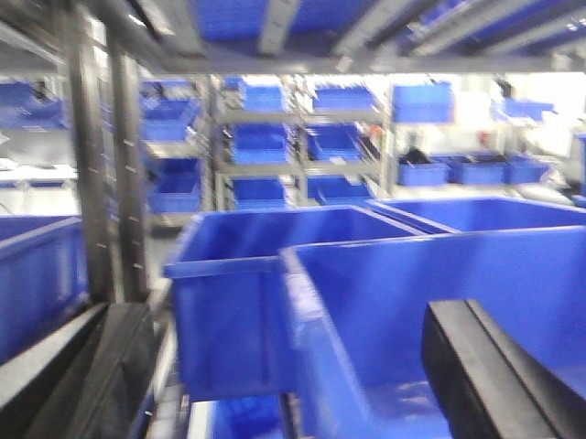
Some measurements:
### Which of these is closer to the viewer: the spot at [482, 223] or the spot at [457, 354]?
the spot at [457, 354]

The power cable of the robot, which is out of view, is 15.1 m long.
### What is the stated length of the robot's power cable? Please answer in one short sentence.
The power cable is 15.1 m long.

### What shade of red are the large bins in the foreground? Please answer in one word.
Blue.

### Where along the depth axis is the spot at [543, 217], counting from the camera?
80.2 centimeters

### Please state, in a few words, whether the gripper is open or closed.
The gripper is open.

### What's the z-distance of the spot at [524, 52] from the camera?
104.2 centimeters

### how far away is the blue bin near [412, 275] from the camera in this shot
50.9 centimeters

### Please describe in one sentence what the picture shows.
The picture shows large blue bins in front of a metal rack that holds smaller blue containers, with two dark gripper fingers at the lower edge.

